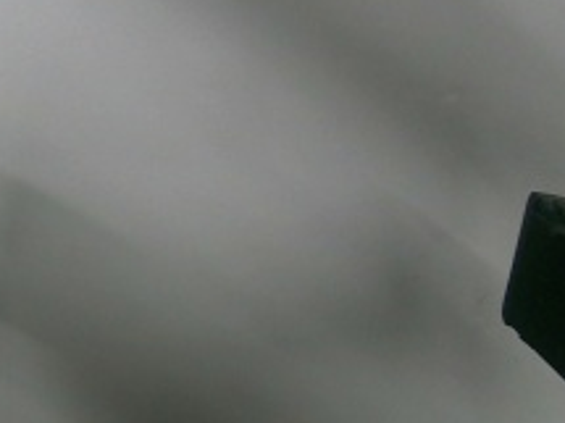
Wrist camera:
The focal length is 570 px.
pixel <279, 274> depth: 113 millimetres
camera depth of pixel <487, 132>: 119 millimetres
distance from camera to pixel <450, 206>: 120 millimetres
depth at pixel <48, 253>: 102 millimetres
pixel <237, 193> z distance from camera: 109 millimetres
pixel <145, 35> range from camera: 101 millimetres
